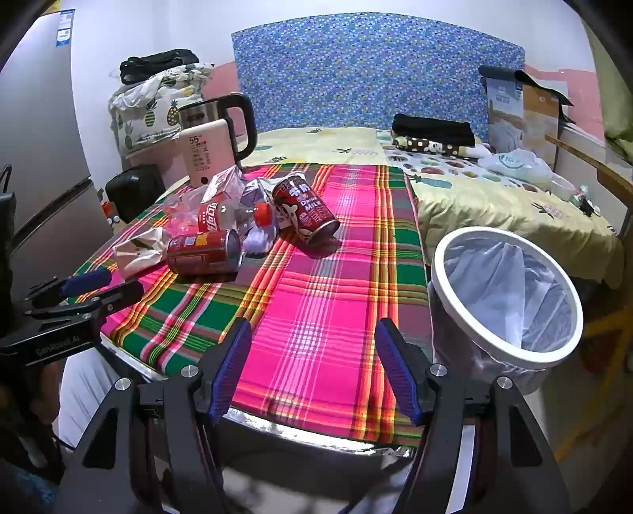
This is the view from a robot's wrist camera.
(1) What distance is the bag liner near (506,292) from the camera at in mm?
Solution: 311
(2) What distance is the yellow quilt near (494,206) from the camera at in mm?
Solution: 544
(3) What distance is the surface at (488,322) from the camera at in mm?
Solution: 332
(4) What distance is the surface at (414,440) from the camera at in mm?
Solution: 125
